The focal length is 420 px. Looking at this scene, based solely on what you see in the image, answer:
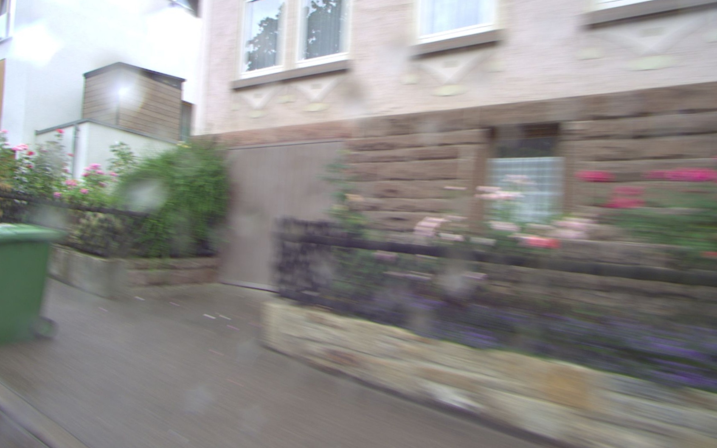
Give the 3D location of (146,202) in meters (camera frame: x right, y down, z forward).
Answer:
(-3.24, -0.32, 6.28)

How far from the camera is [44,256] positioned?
3.97 meters

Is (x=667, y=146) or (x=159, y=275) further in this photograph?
(x=159, y=275)

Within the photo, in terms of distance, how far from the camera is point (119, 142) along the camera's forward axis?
10901mm

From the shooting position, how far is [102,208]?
21.1 feet

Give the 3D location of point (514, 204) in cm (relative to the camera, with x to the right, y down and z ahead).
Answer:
(146, -17, 399)

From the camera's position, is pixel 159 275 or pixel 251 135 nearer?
pixel 159 275

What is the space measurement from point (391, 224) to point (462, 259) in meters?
2.25

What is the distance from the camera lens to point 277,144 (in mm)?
6688

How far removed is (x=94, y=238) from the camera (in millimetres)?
5950

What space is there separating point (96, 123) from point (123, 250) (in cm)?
629

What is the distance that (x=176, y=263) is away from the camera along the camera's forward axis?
21.2ft

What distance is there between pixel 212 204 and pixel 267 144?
1308mm

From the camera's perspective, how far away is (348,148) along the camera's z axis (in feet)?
19.8

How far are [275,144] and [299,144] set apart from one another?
492 millimetres

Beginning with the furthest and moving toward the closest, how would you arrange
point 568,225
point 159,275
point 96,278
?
point 159,275, point 96,278, point 568,225

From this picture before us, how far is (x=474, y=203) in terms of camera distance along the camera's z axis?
5.18 metres

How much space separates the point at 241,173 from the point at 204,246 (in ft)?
4.43

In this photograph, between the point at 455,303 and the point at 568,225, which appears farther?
the point at 455,303

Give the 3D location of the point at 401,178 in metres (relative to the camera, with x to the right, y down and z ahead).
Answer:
(0.57, -0.58, 5.62)

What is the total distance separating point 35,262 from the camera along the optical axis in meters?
3.91

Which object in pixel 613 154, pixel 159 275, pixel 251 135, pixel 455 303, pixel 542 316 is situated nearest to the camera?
pixel 542 316

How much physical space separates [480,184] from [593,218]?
126 cm
